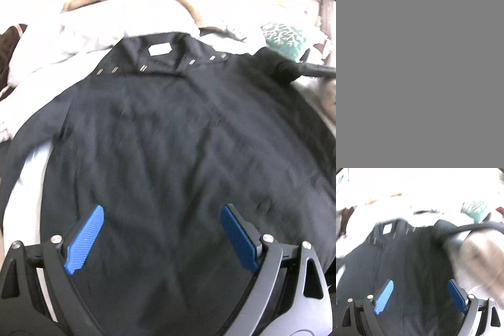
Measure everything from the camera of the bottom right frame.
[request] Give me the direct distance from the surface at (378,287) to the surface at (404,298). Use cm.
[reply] 9.7cm.
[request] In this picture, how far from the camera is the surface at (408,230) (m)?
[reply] 0.447m.
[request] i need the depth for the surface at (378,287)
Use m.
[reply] 0.222m.
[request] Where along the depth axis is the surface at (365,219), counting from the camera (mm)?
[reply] 583mm.
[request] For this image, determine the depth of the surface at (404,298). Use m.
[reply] 0.214m.
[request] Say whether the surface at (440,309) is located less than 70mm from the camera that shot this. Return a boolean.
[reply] False
